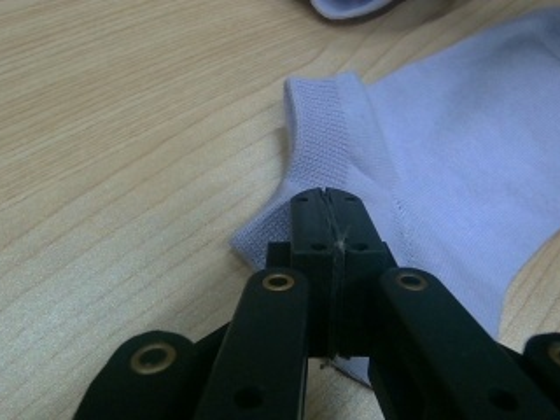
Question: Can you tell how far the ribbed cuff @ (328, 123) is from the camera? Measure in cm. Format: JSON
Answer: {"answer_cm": 10.3}

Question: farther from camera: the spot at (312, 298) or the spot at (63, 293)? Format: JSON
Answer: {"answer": "spot at (63, 293)"}

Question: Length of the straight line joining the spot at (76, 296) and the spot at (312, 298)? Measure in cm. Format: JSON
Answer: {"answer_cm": 6.5}

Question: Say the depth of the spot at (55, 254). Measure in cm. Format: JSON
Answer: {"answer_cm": 10.5}

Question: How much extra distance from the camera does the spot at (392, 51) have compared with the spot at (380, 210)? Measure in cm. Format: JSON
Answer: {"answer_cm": 5.3}

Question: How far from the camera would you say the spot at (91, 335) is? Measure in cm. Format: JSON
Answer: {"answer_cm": 9.7}

